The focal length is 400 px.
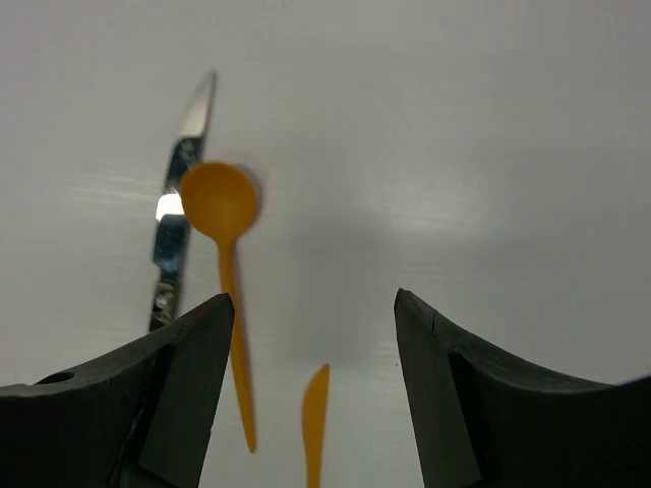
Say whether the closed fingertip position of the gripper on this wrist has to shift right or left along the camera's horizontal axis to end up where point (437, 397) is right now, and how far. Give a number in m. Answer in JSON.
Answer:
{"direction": "right", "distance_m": 0.031}

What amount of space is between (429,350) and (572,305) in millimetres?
183

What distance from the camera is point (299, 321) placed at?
0.246m

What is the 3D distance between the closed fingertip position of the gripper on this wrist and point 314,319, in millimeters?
100

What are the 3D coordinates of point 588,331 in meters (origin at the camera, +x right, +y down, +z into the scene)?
(0.156, 0.051, 0.238)

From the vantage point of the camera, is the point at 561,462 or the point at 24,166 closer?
the point at 561,462

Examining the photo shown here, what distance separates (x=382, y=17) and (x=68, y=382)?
228mm

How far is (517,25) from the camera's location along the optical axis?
21.9 cm

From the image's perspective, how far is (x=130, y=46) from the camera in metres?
0.230

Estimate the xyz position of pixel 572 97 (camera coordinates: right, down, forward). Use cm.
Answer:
(13.7, -8.4, 22.2)

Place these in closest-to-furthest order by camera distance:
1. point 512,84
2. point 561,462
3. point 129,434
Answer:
point 561,462, point 129,434, point 512,84

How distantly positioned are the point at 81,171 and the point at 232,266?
108 millimetres

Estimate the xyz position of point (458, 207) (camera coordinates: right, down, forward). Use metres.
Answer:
(0.076, -0.023, 0.233)

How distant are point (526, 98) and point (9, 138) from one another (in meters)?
0.305

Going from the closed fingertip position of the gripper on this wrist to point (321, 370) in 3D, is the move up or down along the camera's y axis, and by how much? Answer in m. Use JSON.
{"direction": "down", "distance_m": 0.058}

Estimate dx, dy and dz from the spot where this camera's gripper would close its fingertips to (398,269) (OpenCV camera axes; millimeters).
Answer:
(47, -6, 90)

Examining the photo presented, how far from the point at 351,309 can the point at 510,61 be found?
0.167 m

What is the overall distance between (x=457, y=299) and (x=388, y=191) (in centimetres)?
7.6

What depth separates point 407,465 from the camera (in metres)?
0.255

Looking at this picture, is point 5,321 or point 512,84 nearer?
point 512,84

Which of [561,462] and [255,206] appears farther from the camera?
[255,206]

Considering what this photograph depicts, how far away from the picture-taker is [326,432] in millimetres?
255

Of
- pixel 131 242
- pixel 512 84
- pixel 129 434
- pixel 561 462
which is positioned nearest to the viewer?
pixel 561 462

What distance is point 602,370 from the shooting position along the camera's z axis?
9.48 inches

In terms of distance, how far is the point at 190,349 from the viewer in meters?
0.103

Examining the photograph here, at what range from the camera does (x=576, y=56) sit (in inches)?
8.63

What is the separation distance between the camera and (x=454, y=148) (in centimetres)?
22.9
